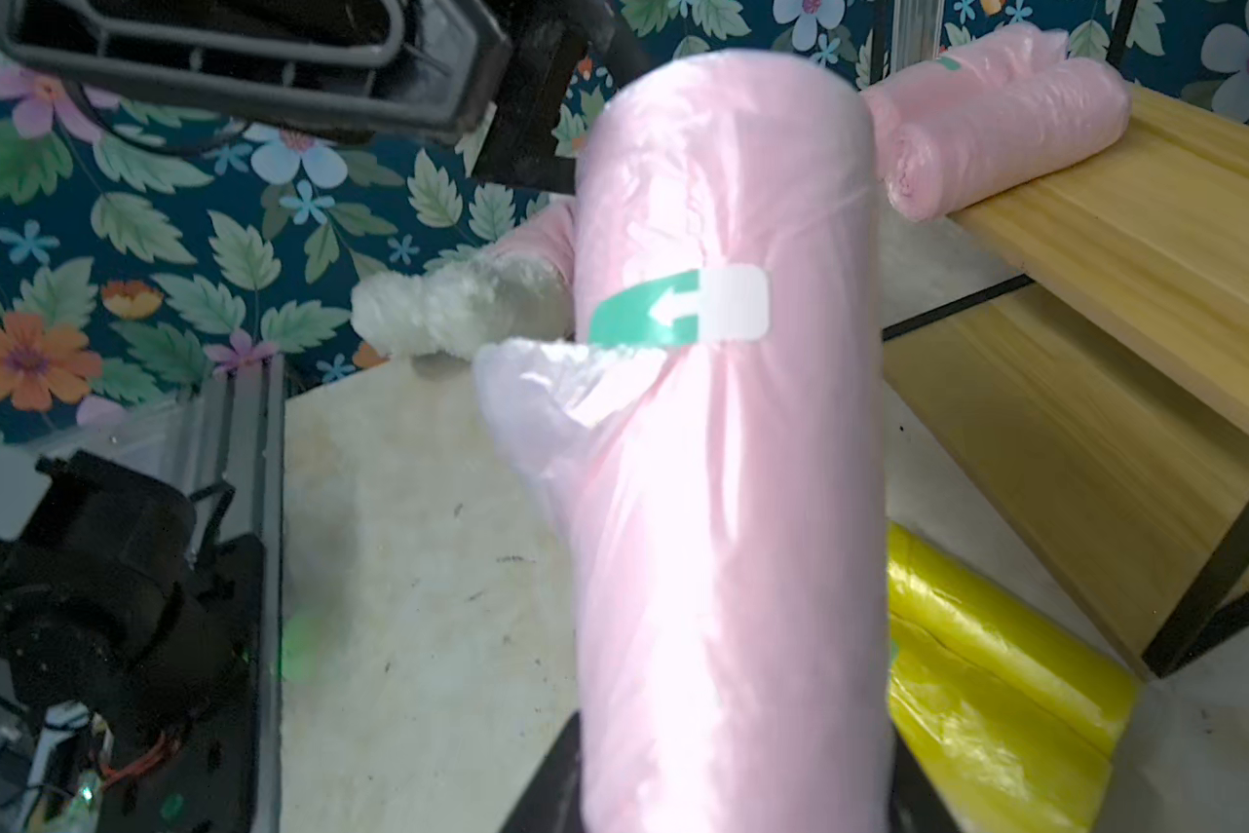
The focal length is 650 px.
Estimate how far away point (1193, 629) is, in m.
0.304
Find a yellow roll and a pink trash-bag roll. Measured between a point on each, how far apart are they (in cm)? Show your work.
Yellow roll: at (957, 604), depth ≈ 34.1 cm
Pink trash-bag roll: at (691, 438), depth ≈ 7.2 cm
Difference in the image plane ≈ 16.8 cm
Depth difference = 34.1 − 7.2 = 26.9 cm
Total distance = √(difference in the image plane² + depth difference²) = √(16.8² + 26.9²) = 31.7 cm
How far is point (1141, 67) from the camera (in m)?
0.556
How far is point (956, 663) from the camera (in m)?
0.320
